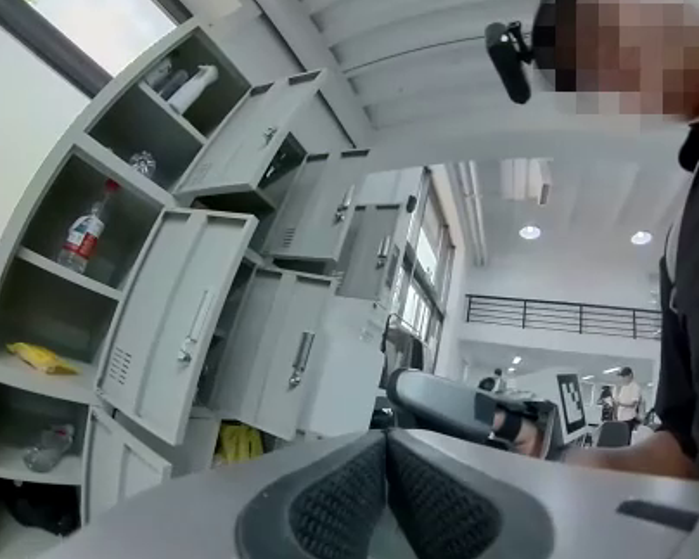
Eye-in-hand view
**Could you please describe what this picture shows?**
The picture shows a tilted view of grey metal lockers with several doors open and a few items inside, beside a person with a blurred face in a bright, white indoor space with a railing in the background.

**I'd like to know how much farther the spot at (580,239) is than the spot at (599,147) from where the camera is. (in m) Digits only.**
3.62

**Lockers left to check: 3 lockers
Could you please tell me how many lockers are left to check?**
There are 3 lockers left to check.

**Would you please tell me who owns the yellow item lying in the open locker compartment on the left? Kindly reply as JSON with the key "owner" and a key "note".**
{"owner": null, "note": "I can't tell who owns the yellow item from the photo."}

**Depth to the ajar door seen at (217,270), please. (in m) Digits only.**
0.45

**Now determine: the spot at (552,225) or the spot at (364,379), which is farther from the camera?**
spot at (552,225)

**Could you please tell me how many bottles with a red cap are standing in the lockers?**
There is one bottle with a red cap in the lockers.

